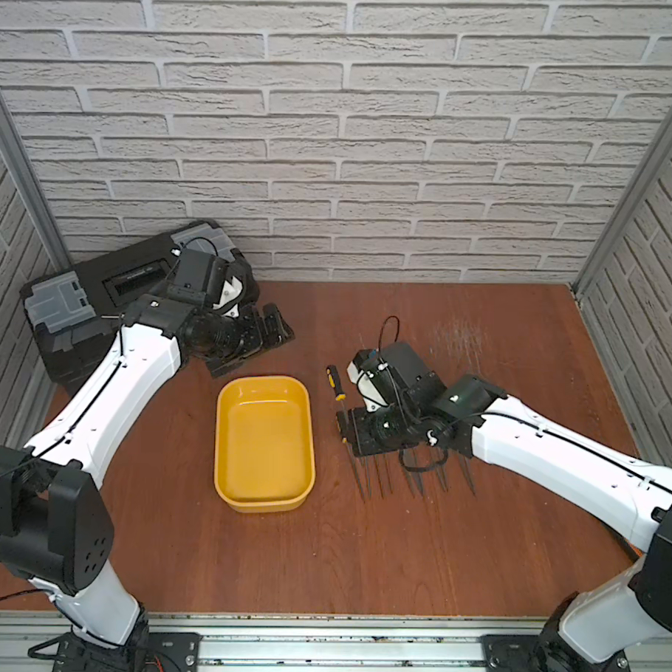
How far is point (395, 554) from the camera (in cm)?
85.8
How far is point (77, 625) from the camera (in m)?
0.592
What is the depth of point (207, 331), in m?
0.651
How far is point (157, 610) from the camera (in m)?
0.803
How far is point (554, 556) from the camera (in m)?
0.858
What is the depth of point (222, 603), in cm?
80.8
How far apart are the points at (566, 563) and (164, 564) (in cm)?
63.5
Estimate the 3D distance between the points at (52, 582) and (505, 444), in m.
0.445
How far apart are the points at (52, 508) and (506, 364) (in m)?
0.910
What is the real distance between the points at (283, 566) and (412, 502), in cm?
24.2
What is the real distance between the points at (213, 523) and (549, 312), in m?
0.855
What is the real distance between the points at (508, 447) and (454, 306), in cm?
69.5
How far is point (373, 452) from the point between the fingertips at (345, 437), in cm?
10.5
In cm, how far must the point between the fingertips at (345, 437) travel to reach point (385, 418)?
14.1
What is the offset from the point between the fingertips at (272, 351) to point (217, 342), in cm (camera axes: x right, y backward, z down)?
-6.6, 13.8, -1.5
